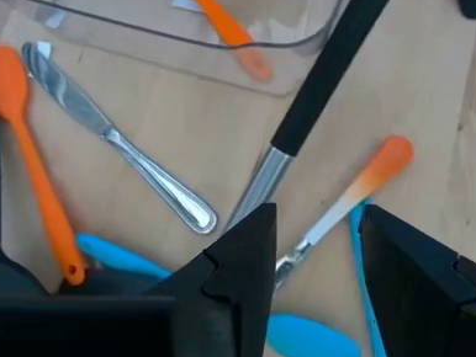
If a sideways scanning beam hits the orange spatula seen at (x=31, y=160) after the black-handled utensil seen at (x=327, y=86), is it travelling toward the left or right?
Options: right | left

left

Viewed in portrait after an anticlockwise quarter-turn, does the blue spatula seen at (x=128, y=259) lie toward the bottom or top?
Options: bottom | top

bottom

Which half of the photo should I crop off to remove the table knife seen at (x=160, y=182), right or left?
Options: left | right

left

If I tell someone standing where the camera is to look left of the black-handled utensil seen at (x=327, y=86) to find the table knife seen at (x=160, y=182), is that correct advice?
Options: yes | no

yes

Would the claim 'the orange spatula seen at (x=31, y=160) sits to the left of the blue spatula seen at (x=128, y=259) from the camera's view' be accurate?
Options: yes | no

yes

